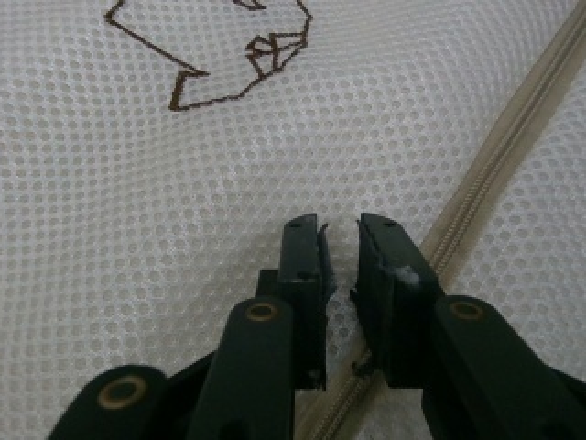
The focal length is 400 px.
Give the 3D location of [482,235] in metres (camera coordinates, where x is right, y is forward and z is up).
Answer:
(0.052, 0.108, -0.004)

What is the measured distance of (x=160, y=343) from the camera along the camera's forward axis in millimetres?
102

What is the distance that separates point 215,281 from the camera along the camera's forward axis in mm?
109

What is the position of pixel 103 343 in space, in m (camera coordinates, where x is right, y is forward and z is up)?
(-0.047, 0.100, -0.031)

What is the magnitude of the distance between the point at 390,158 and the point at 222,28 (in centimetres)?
8.3

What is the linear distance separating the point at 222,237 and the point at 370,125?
0.06 metres

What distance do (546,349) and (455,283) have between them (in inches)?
1.08

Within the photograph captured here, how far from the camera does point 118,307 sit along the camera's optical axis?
0.343 feet

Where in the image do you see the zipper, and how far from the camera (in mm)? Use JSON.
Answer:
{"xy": [506, 145], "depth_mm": 119}

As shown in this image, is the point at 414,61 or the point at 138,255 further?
the point at 414,61

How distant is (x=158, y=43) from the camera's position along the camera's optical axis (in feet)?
0.47

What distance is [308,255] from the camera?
8.4cm

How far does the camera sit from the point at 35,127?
0.422 ft

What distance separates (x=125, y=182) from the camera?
127mm

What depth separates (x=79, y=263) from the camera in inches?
4.47

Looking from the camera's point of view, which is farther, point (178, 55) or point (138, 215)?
point (178, 55)

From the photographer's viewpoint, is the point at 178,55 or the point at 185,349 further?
the point at 178,55

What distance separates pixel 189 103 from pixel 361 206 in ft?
0.23
